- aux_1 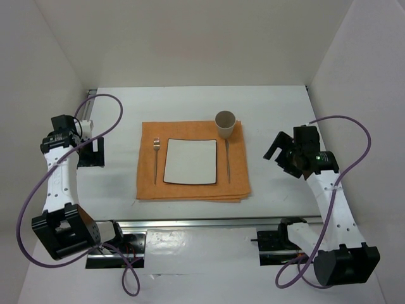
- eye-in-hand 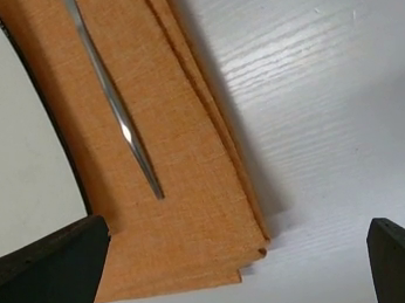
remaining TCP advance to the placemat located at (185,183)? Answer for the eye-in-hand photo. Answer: ~123 mm.
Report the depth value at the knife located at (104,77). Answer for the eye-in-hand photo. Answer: ~335 mm.
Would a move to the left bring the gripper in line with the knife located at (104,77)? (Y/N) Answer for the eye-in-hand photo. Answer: Y.
